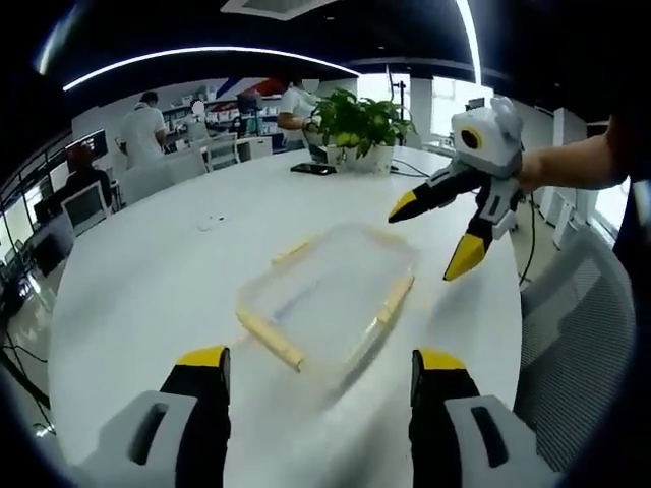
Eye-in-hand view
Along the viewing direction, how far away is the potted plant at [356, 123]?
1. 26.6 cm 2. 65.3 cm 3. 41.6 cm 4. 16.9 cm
2
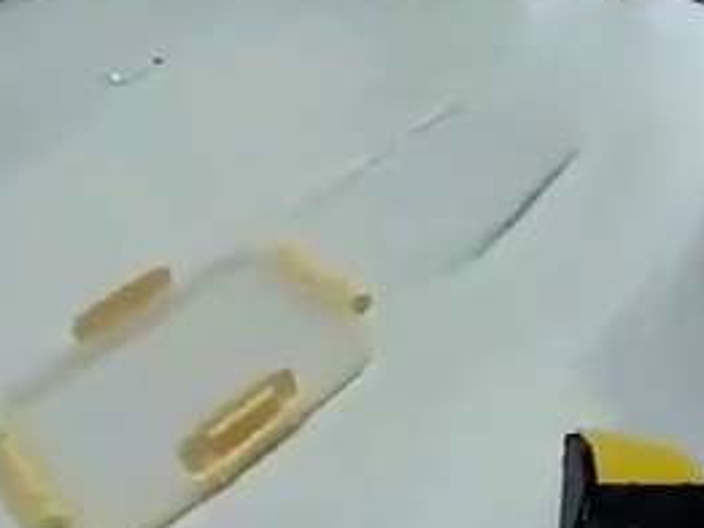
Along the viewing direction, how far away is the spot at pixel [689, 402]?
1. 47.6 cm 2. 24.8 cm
2
